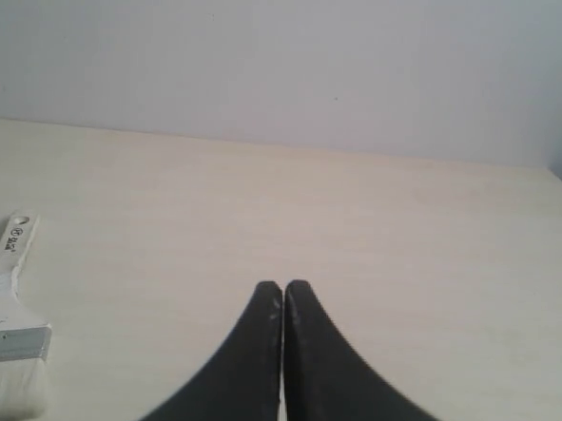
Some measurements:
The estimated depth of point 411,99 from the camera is 66.2 centimetres.
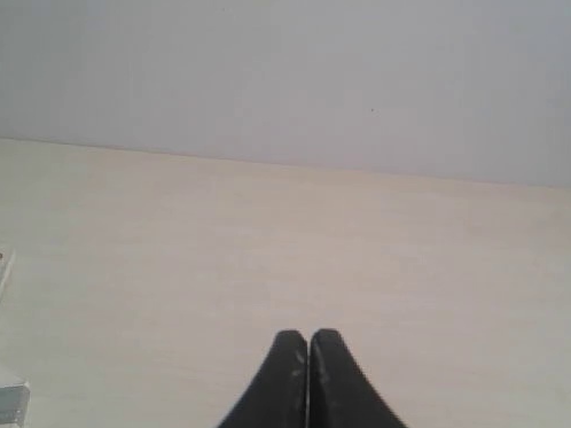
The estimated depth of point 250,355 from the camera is 40.5 centimetres.
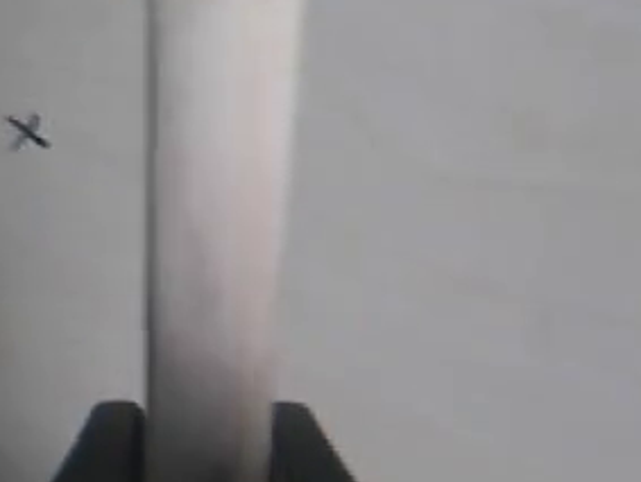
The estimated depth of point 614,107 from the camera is 19.1 centimetres.
